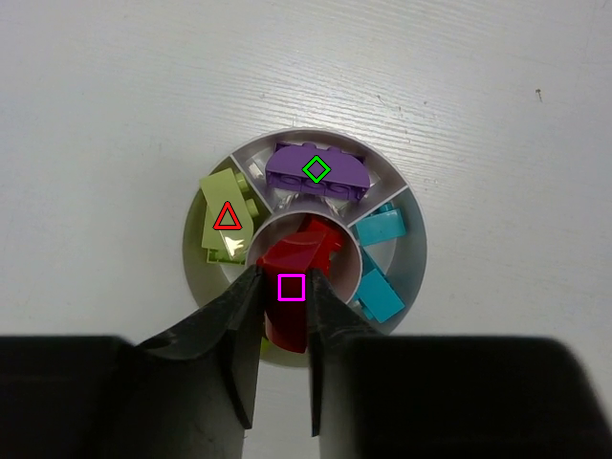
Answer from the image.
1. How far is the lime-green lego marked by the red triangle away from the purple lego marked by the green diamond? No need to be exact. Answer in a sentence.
In the real scene, the lime-green lego marked by the red triangle and the purple lego marked by the green diamond are separated by 6cm, point to point.
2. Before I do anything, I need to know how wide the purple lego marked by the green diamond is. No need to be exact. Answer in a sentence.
The true width of the purple lego marked by the green diamond is 3cm.
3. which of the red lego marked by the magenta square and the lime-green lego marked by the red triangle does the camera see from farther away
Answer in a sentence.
Between the red lego marked by the magenta square and the lime-green lego marked by the red triangle, the greater distance from the camera belongs to the lime-green lego.
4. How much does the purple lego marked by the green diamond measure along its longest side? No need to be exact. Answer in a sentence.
End to end, the purple lego marked by the green diamond spans about 6cm.
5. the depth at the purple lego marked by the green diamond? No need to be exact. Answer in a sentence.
From the look of it, the purple lego marked by the green diamond is 22cm from the camera.
